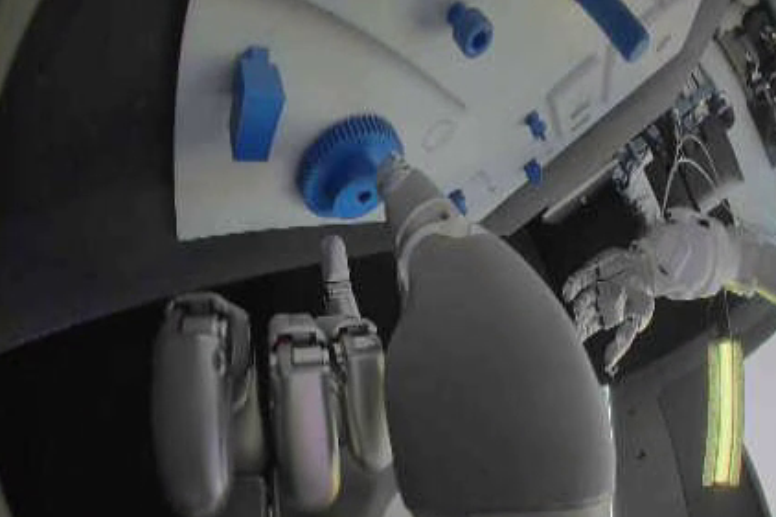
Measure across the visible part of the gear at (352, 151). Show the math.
True size ≈ 5.1 cm
Endpoints: (325, 216), (368, 115)
Apparent size = √((368 - 325)² + (216 - 115)²) = 110 px
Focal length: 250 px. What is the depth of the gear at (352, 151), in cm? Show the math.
Distance from the camera = focal length × true size / apparent size = 250 × 5.1 / 110 = 11.6 cm
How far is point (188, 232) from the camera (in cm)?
10.5
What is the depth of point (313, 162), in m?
0.108
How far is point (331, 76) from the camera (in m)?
0.083
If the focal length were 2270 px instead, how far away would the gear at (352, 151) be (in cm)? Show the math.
Distance from the camera = focal length × true size / apparent size = 2270 × 5.1 / 110 = 105.2 cm
